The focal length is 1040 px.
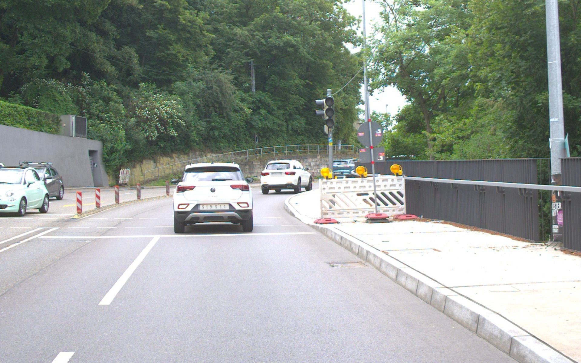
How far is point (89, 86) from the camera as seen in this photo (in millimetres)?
66153

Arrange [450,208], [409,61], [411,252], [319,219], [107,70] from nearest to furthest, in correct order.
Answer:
[411,252] → [450,208] → [319,219] → [409,61] → [107,70]

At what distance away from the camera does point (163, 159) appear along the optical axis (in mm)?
69063

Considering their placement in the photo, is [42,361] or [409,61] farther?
[409,61]

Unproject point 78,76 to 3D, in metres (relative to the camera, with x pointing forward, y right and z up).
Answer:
(67.86, -13.74, 6.60)

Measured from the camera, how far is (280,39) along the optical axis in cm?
7954

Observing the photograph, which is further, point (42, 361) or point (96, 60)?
point (96, 60)

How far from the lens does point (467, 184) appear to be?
830 inches

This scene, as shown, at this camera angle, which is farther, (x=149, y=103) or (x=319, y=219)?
(x=149, y=103)

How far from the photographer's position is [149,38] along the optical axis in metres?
76.9

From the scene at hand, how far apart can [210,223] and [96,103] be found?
150 ft

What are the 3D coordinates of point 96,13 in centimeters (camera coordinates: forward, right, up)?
(6396, -1187, 1008)

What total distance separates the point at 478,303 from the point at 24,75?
65.6 metres

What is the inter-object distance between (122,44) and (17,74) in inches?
291

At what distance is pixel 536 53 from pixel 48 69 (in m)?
51.8

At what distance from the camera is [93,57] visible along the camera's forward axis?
238 feet

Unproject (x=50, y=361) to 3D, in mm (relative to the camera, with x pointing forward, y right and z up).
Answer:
(8130, -1870, -1432)

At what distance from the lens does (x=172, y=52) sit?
7474 centimetres

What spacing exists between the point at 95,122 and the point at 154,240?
1670 inches

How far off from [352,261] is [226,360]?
7940 mm

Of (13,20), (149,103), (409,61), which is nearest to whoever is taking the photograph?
(409,61)

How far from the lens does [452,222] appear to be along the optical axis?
22082 mm

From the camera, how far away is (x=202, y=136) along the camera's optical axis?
72.4m
